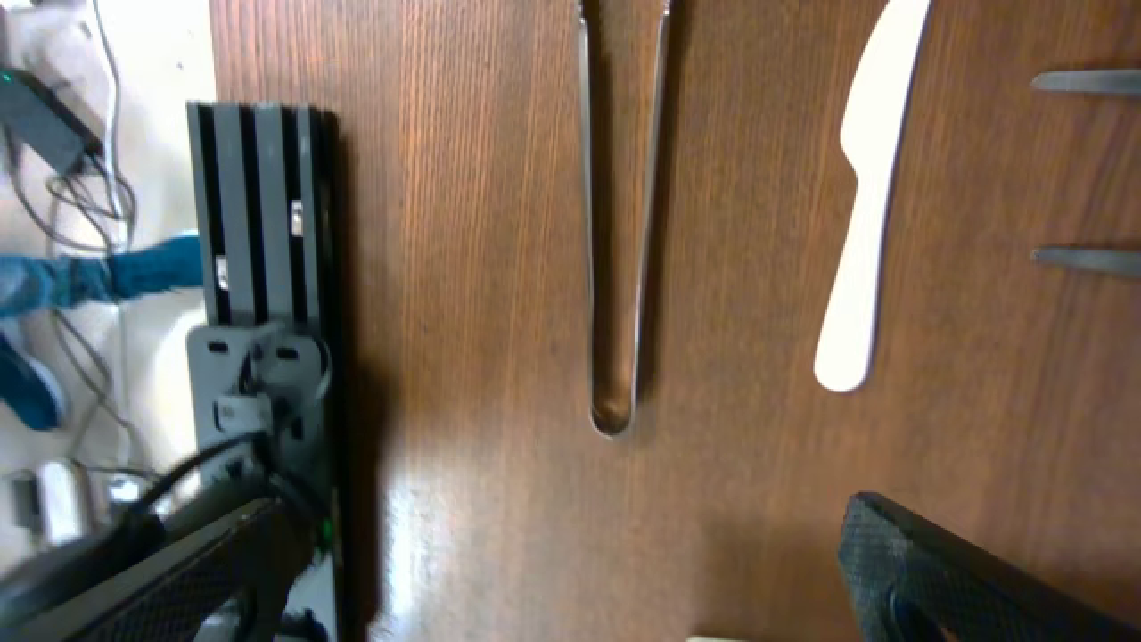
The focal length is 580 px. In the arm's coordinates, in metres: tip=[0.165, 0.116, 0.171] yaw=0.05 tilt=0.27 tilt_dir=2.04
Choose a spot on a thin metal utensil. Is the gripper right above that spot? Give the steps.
Thin metal utensil: at (612, 425)
Where the gripper would land: (614, 315)
Offset right in the picture ≈ 0.000 m
Offset up in the picture ≈ -0.055 m
Picture right, in the arm's axes = (cos(yaw), sin(yaw)) = (cos(0.05), sin(0.05)) = (0.999, 0.050)
Picture up, in the arm's axes = (-sin(yaw), cos(yaw)) = (-0.050, 0.999)
Move = offset right × picture right + offset up × picture up = 0.000 × (0.999, 0.050) + (-0.055) × (-0.050, 0.999) = (0.003, -0.055) m
Goal = tip + move = (0.165, 0.116) + (0.003, -0.055) = (0.168, 0.061) m
Distance to move = √(0.003² + (-0.055)²) = 0.055 m
Lined up (within 0.02 m)? 0.055 ≥ 0.02, so no
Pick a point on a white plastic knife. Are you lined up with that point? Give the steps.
White plastic knife: at (881, 82)
Where the gripper would land: (614, 315)
Offset right in the picture ≈ 0.108 m
Offset up in the picture ≈ 0.102 m
Picture right, in the arm's axes = (cos(yaw), sin(yaw)) = (cos(0.05), sin(0.05)) = (0.999, 0.050)
Picture up, in the arm's axes = (-sin(yaw), cos(yaw)) = (-0.050, 0.999)
Move = offset right × picture right + offset up × picture up = 0.108 × (0.999, 0.050) + 0.102 × (-0.050, 0.999) = (0.103, 0.107) m
Goal = tip + move = (0.165, 0.116) + (0.103, 0.107) = (0.268, 0.223) m
Distance to move = √(0.103² + 0.107²) = 0.149 m
Lined up (within 0.02 m)? 0.149 ≥ 0.02, so no
